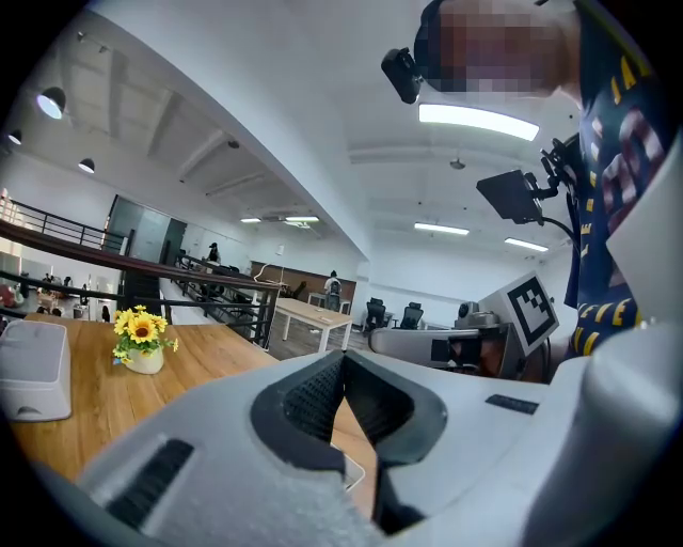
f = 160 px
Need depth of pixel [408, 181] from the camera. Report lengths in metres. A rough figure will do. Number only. 2.83
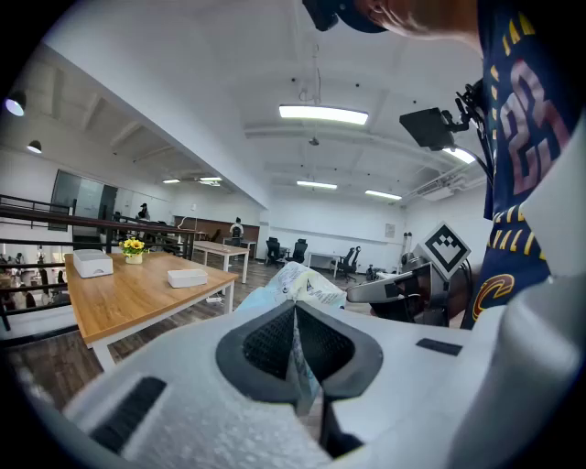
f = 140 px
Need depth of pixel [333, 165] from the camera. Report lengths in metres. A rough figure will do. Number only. 3.80
